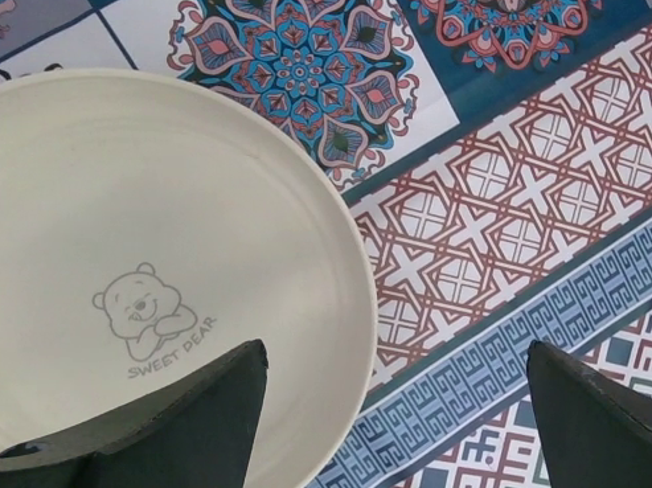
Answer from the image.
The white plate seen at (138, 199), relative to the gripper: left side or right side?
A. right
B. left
B
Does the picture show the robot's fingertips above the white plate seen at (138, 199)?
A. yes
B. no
B
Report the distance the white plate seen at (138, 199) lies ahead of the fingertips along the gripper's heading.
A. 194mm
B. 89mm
B
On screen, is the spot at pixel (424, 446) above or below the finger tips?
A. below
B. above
A
